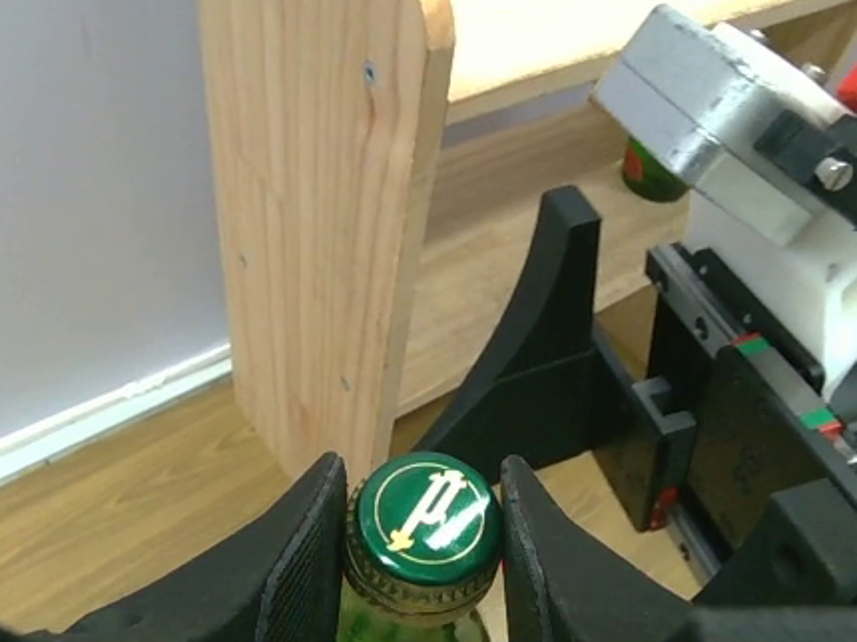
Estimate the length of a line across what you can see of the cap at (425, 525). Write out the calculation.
True span ≈ 2.7 cm
Edge pixels: (419, 615), (430, 454)
Apparent span = √((430 − 419)² + (615 − 454)²) = 161 px
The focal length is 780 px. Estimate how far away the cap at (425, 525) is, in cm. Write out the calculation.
Depth = focal length × true span / apparent span = 780 × 2.7 / 161 = 13.1 cm
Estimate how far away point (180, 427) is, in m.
0.698
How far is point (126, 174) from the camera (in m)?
0.568
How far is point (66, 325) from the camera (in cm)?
62.6
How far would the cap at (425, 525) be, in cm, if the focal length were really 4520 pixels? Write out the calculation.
Depth = focal length × true span / apparent span = 4520 × 2.7 / 161 = 75.8 cm
